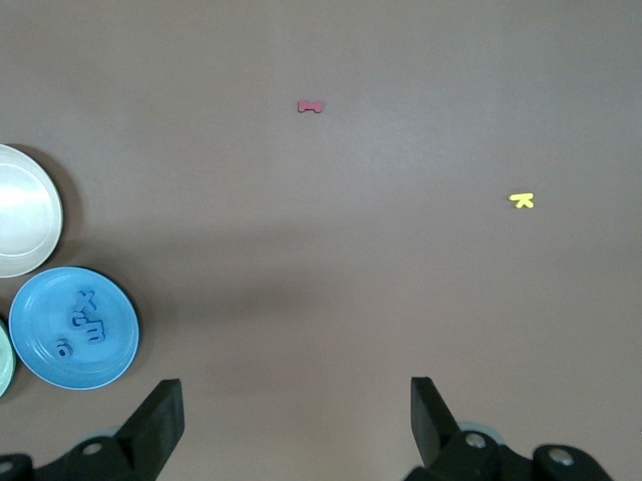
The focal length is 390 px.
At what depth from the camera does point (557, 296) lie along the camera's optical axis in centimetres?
59.8

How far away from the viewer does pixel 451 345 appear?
2.005ft

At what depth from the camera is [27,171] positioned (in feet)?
1.85

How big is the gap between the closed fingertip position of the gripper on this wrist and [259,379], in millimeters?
496

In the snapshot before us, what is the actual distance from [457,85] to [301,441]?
1.991 feet

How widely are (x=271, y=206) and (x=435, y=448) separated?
493 mm

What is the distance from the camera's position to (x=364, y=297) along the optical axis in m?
0.60

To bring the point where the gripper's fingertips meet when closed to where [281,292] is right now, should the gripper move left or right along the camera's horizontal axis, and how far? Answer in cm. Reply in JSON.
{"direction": "left", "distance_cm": 5.4}

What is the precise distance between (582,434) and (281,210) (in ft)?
2.00

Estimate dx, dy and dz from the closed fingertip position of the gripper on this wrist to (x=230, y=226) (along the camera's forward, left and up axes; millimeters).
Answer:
(424, 130, 83)

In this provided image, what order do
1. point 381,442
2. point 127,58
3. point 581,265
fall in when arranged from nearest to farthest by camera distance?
point 127,58, point 581,265, point 381,442

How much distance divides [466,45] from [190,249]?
0.50 m

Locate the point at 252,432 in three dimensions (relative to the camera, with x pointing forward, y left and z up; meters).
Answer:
(0.638, 0.117, -0.315)

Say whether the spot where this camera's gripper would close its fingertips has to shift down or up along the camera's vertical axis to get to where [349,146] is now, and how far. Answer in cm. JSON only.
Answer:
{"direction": "up", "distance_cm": 19.9}

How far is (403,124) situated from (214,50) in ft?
0.96

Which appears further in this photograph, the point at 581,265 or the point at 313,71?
the point at 581,265

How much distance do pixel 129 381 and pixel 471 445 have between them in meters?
0.66

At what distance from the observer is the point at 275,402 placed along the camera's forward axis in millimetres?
629

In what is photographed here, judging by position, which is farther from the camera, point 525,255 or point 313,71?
point 525,255

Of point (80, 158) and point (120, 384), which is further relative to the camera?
point (120, 384)

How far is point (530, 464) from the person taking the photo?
10.0 cm

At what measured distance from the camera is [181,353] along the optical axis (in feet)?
2.03

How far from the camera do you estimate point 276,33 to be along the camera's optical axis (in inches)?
21.47

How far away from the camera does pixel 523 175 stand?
572mm

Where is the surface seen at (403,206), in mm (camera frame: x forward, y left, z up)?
(580, -120, 53)

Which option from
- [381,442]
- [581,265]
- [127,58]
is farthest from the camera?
[381,442]

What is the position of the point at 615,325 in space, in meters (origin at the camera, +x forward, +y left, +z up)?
(0.604, -0.459, -0.131)
